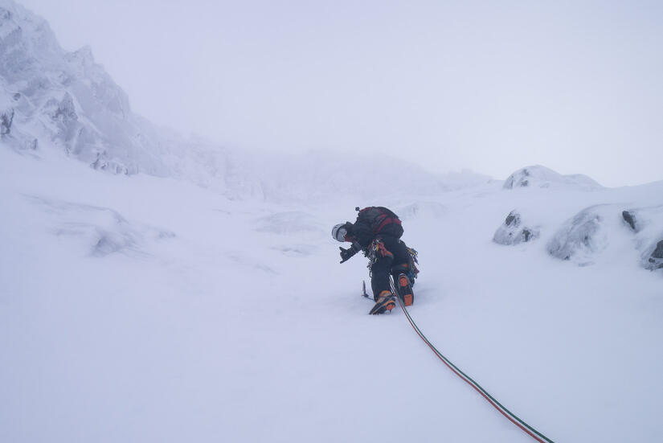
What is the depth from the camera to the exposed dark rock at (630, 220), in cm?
427.0
